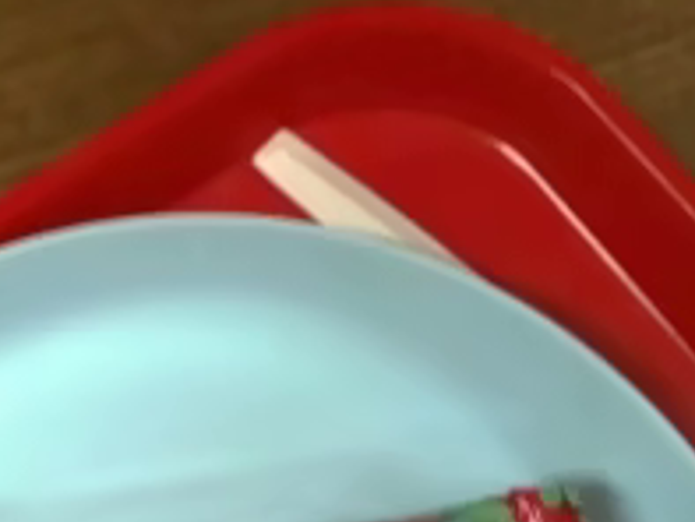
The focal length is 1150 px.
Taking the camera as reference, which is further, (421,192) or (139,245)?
(421,192)

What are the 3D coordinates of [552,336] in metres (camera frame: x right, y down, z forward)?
(0.032, 0.012, 0.185)

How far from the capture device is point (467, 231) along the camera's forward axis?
0.21 metres

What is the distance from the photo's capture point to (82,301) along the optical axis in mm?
195

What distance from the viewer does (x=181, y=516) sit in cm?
19.0

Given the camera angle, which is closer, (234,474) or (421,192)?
(234,474)

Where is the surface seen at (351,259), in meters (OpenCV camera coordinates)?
(0.000, 0.000, 0.191)

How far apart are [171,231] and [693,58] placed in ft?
0.37

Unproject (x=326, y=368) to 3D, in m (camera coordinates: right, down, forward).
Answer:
(-0.004, 0.019, 0.200)

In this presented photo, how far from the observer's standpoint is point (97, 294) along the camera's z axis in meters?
0.20

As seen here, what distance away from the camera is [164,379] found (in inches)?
7.77

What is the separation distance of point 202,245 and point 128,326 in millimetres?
20

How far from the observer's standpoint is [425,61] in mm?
215

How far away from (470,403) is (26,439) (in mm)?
76

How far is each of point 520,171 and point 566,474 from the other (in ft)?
0.19

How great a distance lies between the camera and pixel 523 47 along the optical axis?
0.21 metres

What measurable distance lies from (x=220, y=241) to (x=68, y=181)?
29 mm

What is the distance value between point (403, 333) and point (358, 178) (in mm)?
34

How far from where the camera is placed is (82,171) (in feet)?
0.65

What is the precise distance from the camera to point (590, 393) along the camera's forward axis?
18.6 centimetres
